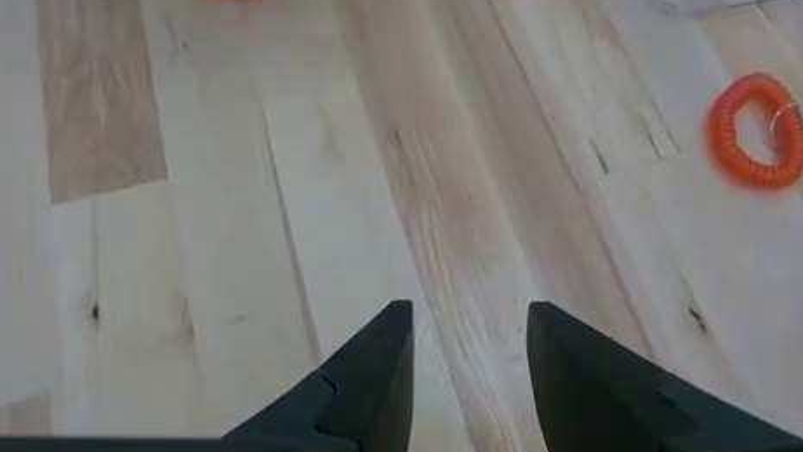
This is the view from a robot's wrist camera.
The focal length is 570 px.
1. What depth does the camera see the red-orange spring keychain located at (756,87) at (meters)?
0.262
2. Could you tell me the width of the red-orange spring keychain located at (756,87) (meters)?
0.049
